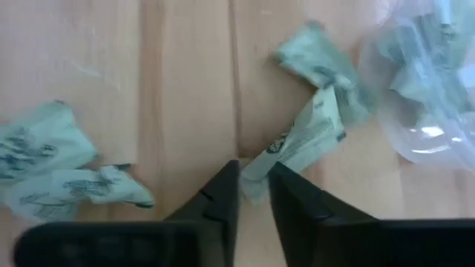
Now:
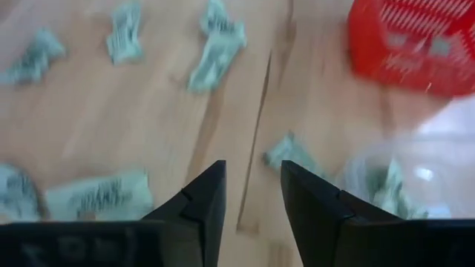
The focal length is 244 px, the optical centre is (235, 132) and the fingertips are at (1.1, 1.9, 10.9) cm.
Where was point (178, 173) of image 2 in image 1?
[124, 92]
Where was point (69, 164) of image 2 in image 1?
out of view
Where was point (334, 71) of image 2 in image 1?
out of view
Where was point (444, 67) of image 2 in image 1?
out of view
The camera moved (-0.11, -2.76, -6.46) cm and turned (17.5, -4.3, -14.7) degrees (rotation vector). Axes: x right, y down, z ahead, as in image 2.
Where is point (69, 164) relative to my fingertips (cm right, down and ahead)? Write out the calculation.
In image 1: out of view, so can't triangulate
Depth by eye ~ 16.3 cm
Right of the camera ~ -11.3 cm
Down from the camera ~ 2.2 cm
From the fingertips = (right, down, depth) - fingertips = (-11.3, 2.2, 16.3) - (1.1, 1.9, 10.9) = (-12.4, 0.3, 5.4) cm
Between the fingers? no
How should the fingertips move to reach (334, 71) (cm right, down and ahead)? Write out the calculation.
In image 1: out of view, so can't triangulate
Depth by eye ~ 24.3 cm
Right of the camera = (x - centre x) * depth / focal length = (334 - 235) * 24.3 / 244 = 9.9 cm
Down from the camera = (y - centre y) * depth / focal length = (71 - 132) * 24.3 / 244 = -6.1 cm
From the fingertips = (right, down, depth) - fingertips = (9.9, -6.1, 24.3) - (1.1, 1.9, 10.9) = (8.8, -8.0, 13.4) cm
Between the fingers? no
